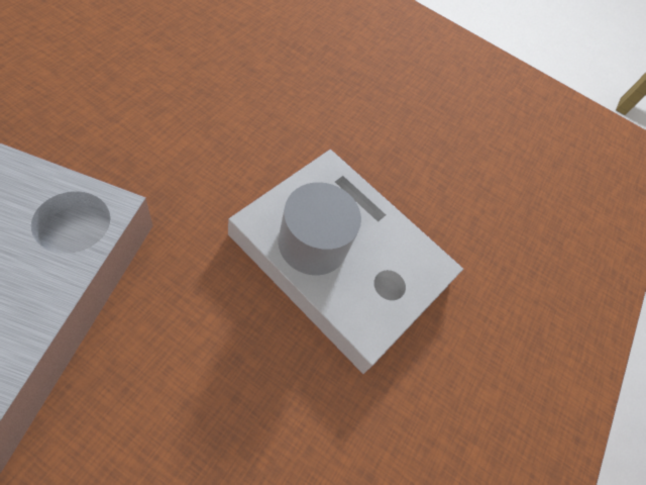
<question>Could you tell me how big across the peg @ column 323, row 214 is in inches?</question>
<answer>2 inches</answer>
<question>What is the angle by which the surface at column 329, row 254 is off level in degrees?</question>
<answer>90 degrees</answer>
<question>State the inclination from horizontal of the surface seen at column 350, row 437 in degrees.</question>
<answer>0 degrees</answer>
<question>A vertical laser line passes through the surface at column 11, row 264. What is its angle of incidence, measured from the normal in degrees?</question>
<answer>0 degrees</answer>
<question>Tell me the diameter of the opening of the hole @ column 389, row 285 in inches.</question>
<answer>1 inch</answer>
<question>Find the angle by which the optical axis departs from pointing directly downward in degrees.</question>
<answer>31 degrees</answer>
